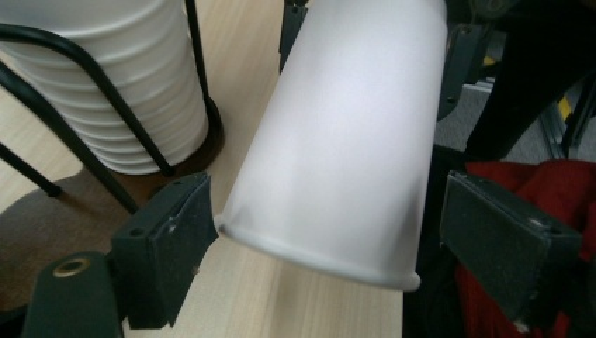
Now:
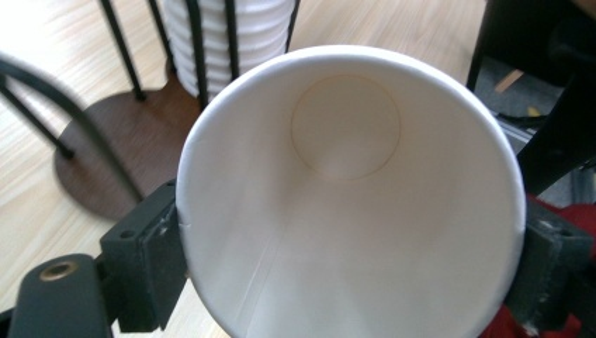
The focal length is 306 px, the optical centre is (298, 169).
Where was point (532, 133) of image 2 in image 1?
[491, 81]
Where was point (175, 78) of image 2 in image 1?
[90, 157]
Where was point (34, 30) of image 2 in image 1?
out of view
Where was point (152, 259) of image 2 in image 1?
on the gripper
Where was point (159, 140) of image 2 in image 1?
[85, 236]
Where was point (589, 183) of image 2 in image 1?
[555, 116]
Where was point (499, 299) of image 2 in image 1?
on the gripper
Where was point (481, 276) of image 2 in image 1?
out of view
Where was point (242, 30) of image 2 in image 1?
[134, 102]
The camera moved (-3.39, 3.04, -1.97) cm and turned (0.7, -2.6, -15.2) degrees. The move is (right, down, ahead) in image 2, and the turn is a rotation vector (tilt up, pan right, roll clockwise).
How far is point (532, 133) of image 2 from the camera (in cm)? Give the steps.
Match in image 1: (491, 81)
Lens distortion: small
Without the rotation = (491, 81) rotated by (-0.7, 2.6, 15.2) degrees = (527, 139)
Disparity in y = 139 - 133 = 6 px, too small to triangulate
Depth ~ 117.2 cm
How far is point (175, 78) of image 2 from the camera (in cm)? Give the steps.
Match in image 1: (90, 157)
Lens distortion: small
Without the rotation = (90, 157) rotated by (-0.7, 2.6, 15.2) degrees = (119, 110)
Disparity in x = 119 - 175 = -56 px
Pixels from centre = 119 - 298 = -179 px
Depth = (focal length * move right - pixels from centre * move ahead) / disparity = (306 * (-3.39) - (-179) * (-1.97)) / (-56) = (-1037.34 - 352.63) / (-56) = -1389.97 / (-56) = 24.8 cm
